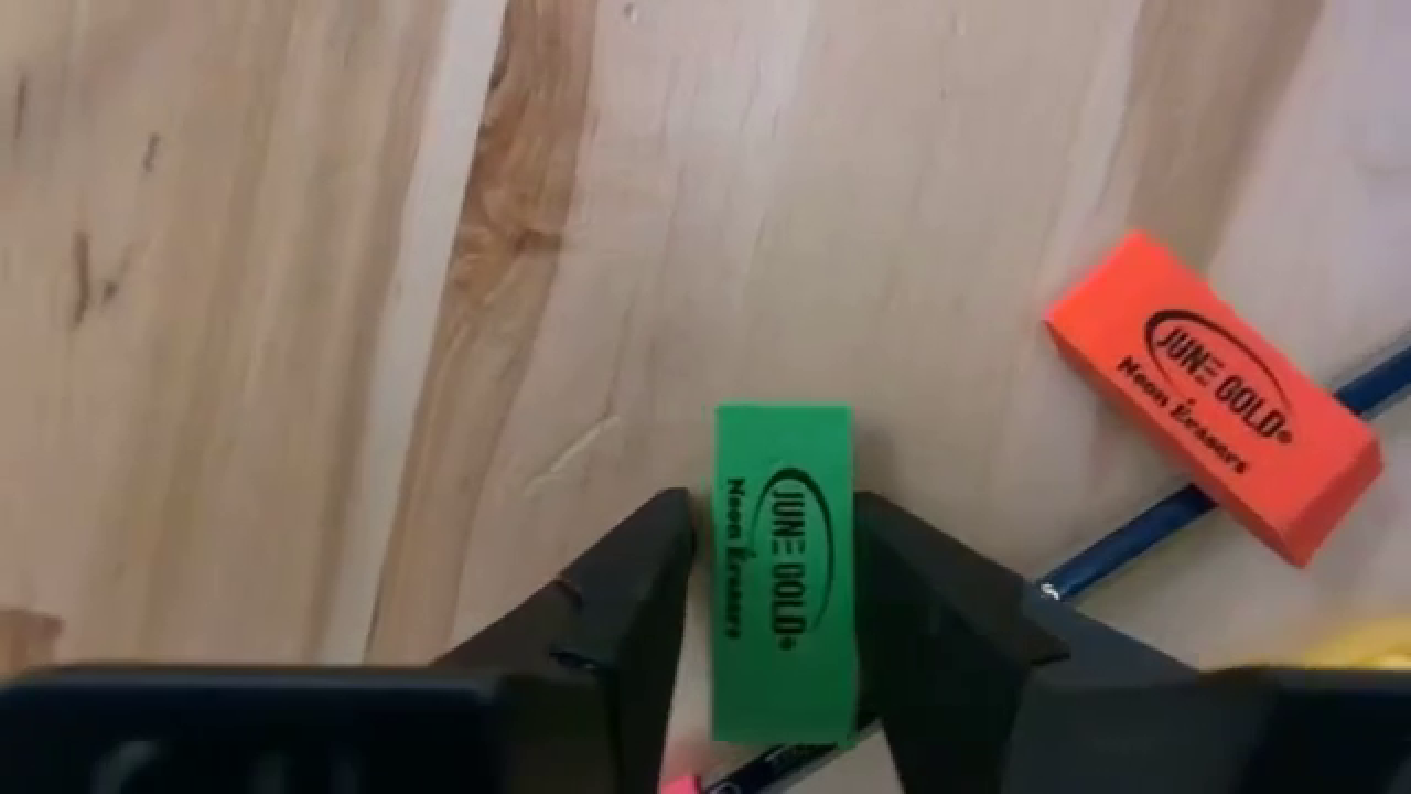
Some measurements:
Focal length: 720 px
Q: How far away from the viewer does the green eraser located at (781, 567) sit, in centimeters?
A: 10cm.
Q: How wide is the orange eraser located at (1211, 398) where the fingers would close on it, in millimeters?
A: 21mm.
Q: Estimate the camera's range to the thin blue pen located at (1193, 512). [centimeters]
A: 11cm.
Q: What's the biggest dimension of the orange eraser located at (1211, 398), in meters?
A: 0.05m.
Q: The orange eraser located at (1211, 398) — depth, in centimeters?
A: 10cm.
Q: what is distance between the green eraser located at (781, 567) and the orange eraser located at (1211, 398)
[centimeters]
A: 7cm.
